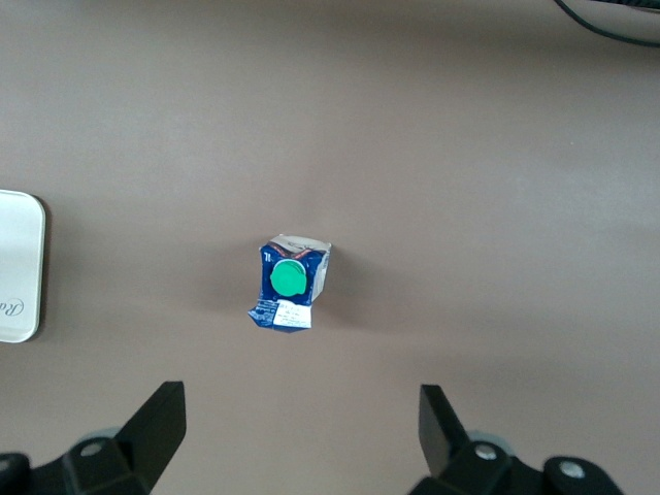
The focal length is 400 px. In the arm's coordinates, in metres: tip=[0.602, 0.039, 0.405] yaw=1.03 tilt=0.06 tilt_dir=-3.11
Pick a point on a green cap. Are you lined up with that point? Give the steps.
Green cap: at (287, 277)
Going straight down, the gripper lands at: (332, 273)
Error right in the image ~ -0.036 m
Error up in the image ~ 0.021 m
Image right, in the arm's axes = (cos(yaw), sin(yaw)) = (cos(1.03), sin(1.03)) = (0.515, 0.857)
Image up, in the arm's axes = (-sin(yaw), cos(yaw)) = (-0.857, 0.515)
Move = error right * image right + error up * image up = -0.036 * (0.515, 0.857) + 0.021 * (-0.857, 0.515) = (-0.037, -0.020) m
Goal = tip + move = (0.602, 0.039) + (-0.037, -0.020) = (0.565, 0.019) m
Distance to move = sqrt((-0.037)**2 + (-0.020)**2) = 0.042 m
Lined up (within 0.02 m)? 0.042 >= 0.02, so no
